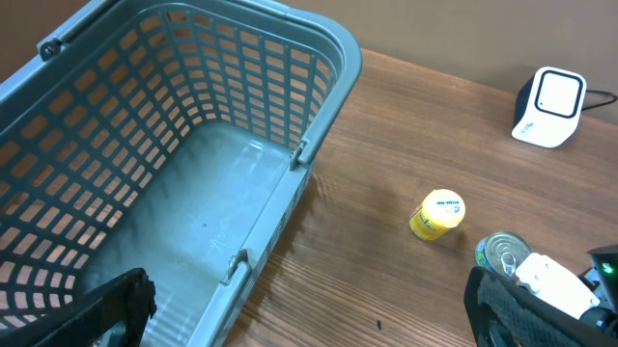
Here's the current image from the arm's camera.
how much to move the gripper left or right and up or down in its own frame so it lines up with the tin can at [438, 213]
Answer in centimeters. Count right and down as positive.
(18.3, 17.2)
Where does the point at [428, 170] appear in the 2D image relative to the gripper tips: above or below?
above
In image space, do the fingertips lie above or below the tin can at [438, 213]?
below
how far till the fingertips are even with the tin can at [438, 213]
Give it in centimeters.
30.2
